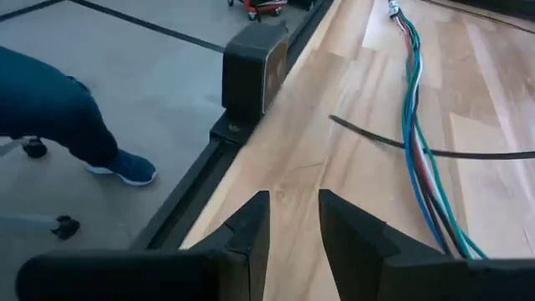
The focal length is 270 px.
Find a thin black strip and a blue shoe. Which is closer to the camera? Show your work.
Thin black strip: pixel (203, 45), depth ~ 161.3 cm
Blue shoe: pixel (130, 166), depth ~ 93.3 cm
Compare the depths: 93.3 < 161.3
Answer: blue shoe
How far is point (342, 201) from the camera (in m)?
0.094
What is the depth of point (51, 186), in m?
0.916
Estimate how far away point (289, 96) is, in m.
0.213
